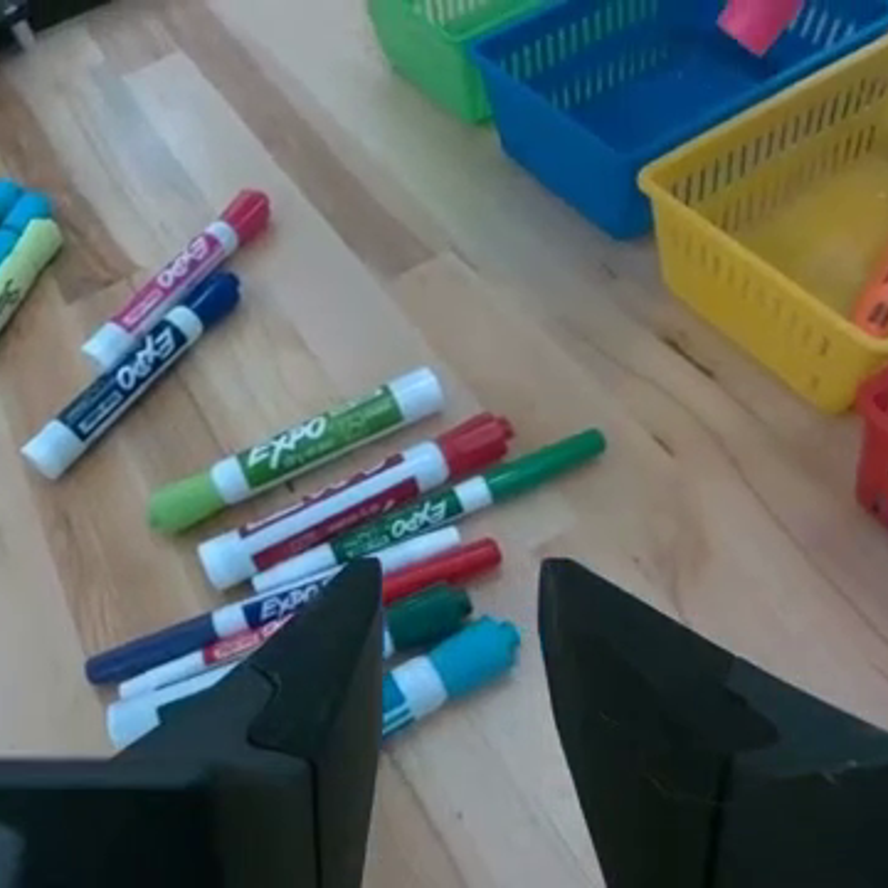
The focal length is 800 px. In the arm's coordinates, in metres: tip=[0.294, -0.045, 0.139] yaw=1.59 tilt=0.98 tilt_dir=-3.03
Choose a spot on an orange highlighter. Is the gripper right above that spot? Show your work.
Orange highlighter: pixel (884, 304)
Going straight down, the gripper lands at: (492, 812)
Error right in the image ≈ 0.155 m
Error up in the image ≈ 0.165 m
Image right, in the arm's axes = (cos(yaw), sin(yaw)) = (cos(1.59), sin(1.59)) = (-0.019, 1.000)
Image up, in the arm's axes = (-sin(yaw), cos(yaw)) = (-1.000, -0.019)
Move = error right × image right + error up × image up = 0.155 × (-0.019, 1.000) + 0.165 × (-1.000, -0.019) = (-0.168, 0.152) m
Target = tip + move = (0.294, -0.045) + (-0.168, 0.152) = (0.126, 0.107) m
Distance to move = √((-0.168)² + 0.152²) = 0.227 m
Lined up (within 0.02 m)? 0.227 ≥ 0.02, so no
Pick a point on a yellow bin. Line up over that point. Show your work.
Yellow bin: pixel (780, 196)
Going straight down, the gripper lands at: (492, 812)
Error right in the image ≈ 0.140 m
Error up in the image ≈ 0.237 m
Image right, in the arm's axes = (cos(yaw), sin(yaw)) = (cos(1.59), sin(1.59)) = (-0.019, 1.000)
Image up, in the arm's axes = (-sin(yaw), cos(yaw)) = (-1.000, -0.019)
Move = error right × image right + error up × image up = 0.140 × (-0.019, 1.000) + 0.237 × (-1.000, -0.019) = (-0.240, 0.135) m
Target = tip + move = (0.294, -0.045) + (-0.240, 0.135) = (0.054, 0.090) m
Distance to move = √((-0.240)² + 0.135²) = 0.275 m
Lined up before moving (within 0.02 m)? 0.275 ≥ 0.02, so no
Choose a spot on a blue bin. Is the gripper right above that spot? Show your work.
Blue bin: pixel (615, 75)
Going straight down, the gripper lands at: (492, 812)
Error right in the image ≈ 0.088 m
Error up in the image ≈ 0.347 m
Image right, in the arm's axes = (cos(yaw), sin(yaw)) = (cos(1.59), sin(1.59)) = (-0.019, 1.000)
Image up, in the arm's axes = (-sin(yaw), cos(yaw)) = (-1.000, -0.019)
Move = error right × image right + error up × image up = 0.088 × (-0.019, 1.000) + 0.347 × (-1.000, -0.019) = (-0.349, 0.081) m
Target = tip + move = (0.294, -0.045) + (-0.349, 0.081) = (-0.055, 0.036) m
Distance to move = √((-0.349)² + 0.081²) = 0.358 m
Lined up (within 0.02 m)? 0.358 ≥ 0.02, so no
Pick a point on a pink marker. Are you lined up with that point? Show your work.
Pink marker: pixel (238, 225)
Going straight down, the gripper lands at: (492, 812)
Error right in the image ≈ -0.104 m
Error up in the image ≈ 0.262 m
Image right, in the arm's axes = (cos(yaw), sin(yaw)) = (cos(1.59), sin(1.59)) = (-0.019, 1.000)
Image up, in the arm's axes = (-sin(yaw), cos(yaw)) = (-1.000, -0.019)
Move = error right × image right + error up × image up = -0.104 × (-0.019, 1.000) + 0.262 × (-1.000, -0.019) = (-0.260, -0.109) m
Target = tip + move = (0.294, -0.045) + (-0.260, -0.109) = (0.034, -0.154) m
Distance to move = √((-0.260)² + (-0.109)²) = 0.282 m
Lined up (within 0.02 m)? 0.282 ≥ 0.02, so no
